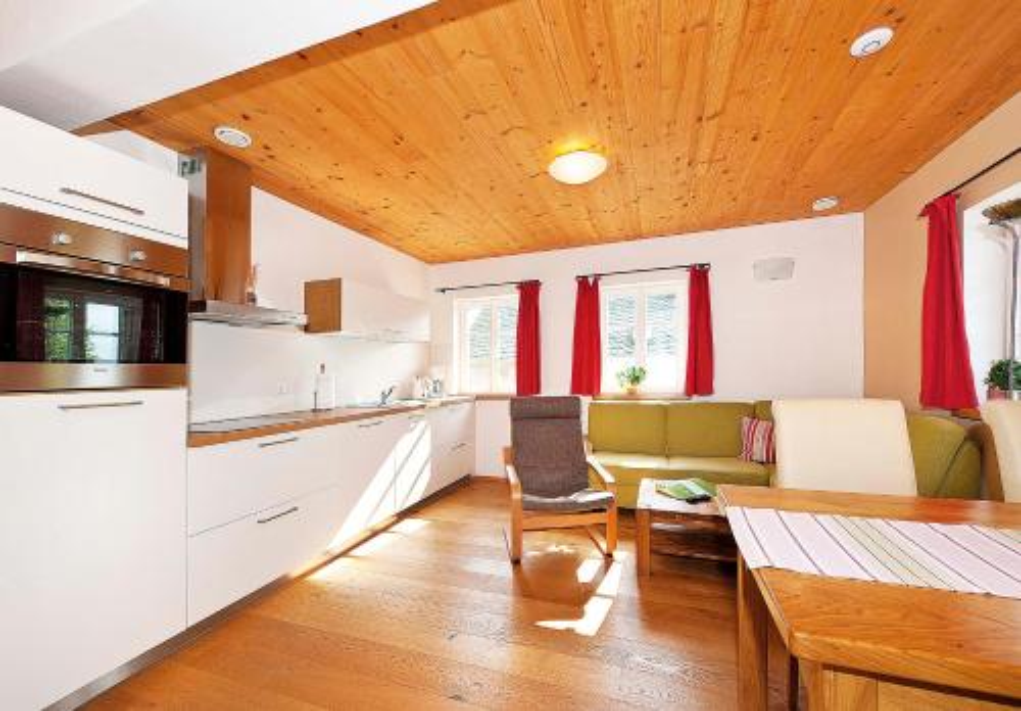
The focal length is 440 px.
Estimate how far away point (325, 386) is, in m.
3.480
